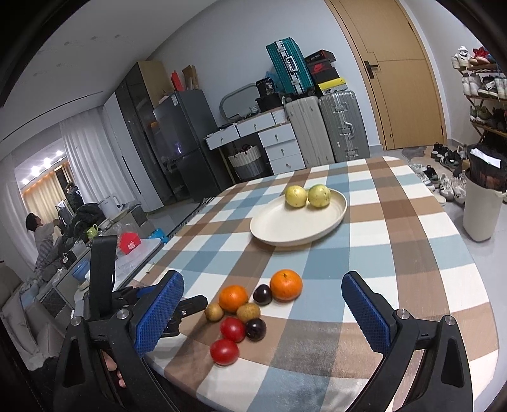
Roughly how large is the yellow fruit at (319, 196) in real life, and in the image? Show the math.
True span: about 4.8 cm
Opposite edges: (319, 184), (319, 207)
Span in pixels = 207 - 184 = 23 px
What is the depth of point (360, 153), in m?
1.567
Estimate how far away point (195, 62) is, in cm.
194.8
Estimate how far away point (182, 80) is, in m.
2.130
